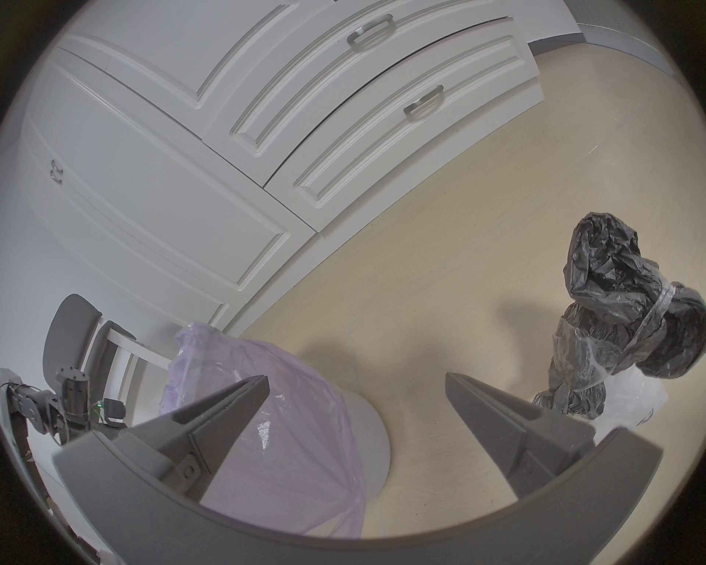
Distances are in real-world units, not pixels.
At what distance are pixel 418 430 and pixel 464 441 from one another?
0.192 ft

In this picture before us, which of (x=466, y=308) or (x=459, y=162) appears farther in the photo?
(x=459, y=162)

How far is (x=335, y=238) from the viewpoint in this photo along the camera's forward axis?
0.531 m

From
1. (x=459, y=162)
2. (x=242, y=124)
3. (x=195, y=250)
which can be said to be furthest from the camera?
(x=195, y=250)

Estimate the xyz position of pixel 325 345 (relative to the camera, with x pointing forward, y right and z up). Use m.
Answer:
(0.389, -0.059, -0.132)

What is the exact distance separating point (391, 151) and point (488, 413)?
0.470 metres

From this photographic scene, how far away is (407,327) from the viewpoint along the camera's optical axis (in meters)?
0.283

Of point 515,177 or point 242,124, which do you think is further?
point 242,124

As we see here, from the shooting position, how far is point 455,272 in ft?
0.885

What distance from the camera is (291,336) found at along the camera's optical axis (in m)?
0.497

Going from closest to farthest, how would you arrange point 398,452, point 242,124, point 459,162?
point 398,452
point 242,124
point 459,162

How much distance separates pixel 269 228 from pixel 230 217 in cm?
10.7

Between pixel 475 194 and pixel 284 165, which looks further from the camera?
pixel 284 165

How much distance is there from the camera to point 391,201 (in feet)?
1.541

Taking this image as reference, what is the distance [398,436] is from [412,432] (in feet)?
0.070

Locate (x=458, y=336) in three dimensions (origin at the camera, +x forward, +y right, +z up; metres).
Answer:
(0.223, 0.136, -0.068)

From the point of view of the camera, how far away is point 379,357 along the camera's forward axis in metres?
0.290

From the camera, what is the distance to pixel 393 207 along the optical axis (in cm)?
47.0

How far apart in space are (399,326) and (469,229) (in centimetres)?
20.1

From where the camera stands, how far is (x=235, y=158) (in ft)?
1.077

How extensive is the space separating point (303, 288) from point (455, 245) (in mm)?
441

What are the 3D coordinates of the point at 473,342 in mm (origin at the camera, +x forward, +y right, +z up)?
(205, 149, -73)

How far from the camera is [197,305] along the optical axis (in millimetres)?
626
